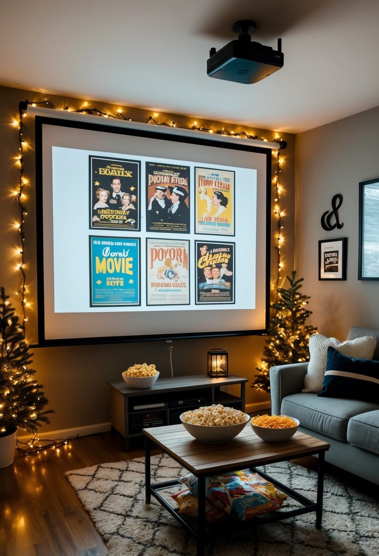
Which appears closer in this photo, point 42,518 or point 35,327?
point 42,518

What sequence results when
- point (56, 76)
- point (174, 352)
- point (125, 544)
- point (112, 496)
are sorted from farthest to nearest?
1. point (174, 352)
2. point (56, 76)
3. point (112, 496)
4. point (125, 544)

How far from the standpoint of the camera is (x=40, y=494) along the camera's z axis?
294cm

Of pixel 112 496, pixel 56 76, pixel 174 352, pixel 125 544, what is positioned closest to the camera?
pixel 125 544

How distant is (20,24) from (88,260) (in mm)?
1783

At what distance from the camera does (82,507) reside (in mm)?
2762

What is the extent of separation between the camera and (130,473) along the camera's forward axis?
323 centimetres

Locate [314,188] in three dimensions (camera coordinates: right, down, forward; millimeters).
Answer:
(1263, -906, 4820)

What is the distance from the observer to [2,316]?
3.44m

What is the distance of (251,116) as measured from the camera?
4473mm

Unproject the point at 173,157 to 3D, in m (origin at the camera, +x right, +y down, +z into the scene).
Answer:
(-0.14, -1.09, 4.31)

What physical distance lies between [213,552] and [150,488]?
57 cm

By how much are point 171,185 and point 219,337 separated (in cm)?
151

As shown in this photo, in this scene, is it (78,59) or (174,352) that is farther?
(174,352)

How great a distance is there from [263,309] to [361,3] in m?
2.86

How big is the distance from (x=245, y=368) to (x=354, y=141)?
2.38 m

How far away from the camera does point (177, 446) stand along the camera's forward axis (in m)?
2.48

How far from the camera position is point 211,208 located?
447cm

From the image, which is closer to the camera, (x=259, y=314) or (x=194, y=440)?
(x=194, y=440)

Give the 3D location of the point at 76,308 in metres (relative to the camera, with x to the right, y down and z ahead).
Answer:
(-0.93, 0.25, 3.93)

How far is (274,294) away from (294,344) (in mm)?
684

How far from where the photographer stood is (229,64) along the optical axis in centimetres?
280

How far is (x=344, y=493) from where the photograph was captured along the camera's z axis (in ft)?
9.64
